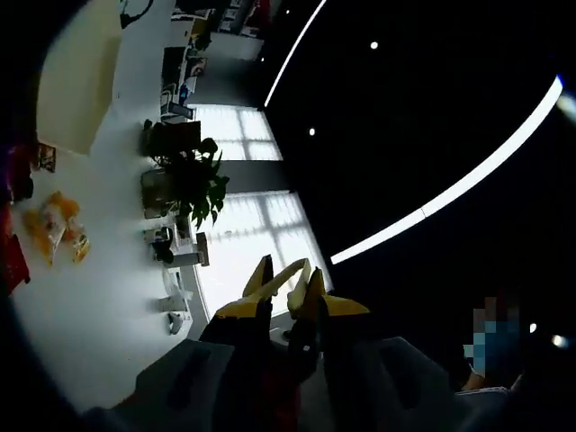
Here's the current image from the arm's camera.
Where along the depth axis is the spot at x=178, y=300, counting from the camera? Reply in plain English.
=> Looks like 1.8ft.
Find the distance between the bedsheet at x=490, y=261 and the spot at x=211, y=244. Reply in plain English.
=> I can't tell, because I don't see any bedsheet.
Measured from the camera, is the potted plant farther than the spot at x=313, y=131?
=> No.
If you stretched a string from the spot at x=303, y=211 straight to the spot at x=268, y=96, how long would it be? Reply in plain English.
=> They're about 7.9ft apart.
